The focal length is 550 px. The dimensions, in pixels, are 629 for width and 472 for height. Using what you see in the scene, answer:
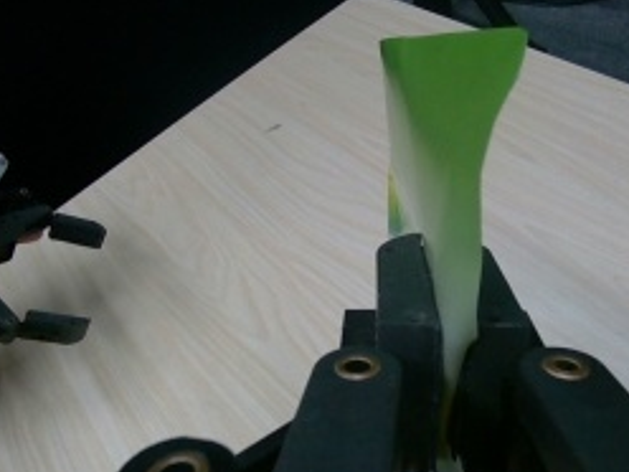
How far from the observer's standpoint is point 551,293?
0.354 metres

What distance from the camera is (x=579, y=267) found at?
0.358 metres

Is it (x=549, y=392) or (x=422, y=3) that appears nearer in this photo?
(x=549, y=392)

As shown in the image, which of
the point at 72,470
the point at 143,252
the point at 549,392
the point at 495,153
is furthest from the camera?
the point at 143,252

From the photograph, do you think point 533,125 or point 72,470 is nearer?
point 72,470

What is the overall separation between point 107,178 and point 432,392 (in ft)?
1.880

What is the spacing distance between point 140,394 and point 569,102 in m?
0.417

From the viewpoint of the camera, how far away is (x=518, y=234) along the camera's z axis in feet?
1.280

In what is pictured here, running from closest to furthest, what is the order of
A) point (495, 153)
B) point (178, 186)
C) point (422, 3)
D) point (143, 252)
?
point (495, 153) → point (143, 252) → point (178, 186) → point (422, 3)

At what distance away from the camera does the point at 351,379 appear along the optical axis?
69 millimetres

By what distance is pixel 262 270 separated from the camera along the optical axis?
1.482 ft

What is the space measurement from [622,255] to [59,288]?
467mm

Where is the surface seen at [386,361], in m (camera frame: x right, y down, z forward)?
(0.010, 0.017, 0.073)

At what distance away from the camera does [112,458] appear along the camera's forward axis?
39.3 centimetres

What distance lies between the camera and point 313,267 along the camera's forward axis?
435 millimetres

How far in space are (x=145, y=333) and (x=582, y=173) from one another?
36.4cm

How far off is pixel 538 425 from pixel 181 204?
498 millimetres

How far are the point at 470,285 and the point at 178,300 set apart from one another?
40.6 cm

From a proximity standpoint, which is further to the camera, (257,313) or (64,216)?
(64,216)

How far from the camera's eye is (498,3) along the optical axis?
1450 millimetres

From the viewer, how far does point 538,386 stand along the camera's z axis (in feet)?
0.213

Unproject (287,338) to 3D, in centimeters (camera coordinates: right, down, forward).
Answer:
(-1.8, 7.5, 40.3)

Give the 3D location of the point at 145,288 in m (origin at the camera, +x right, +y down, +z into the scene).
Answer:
(-0.141, 0.044, 0.484)
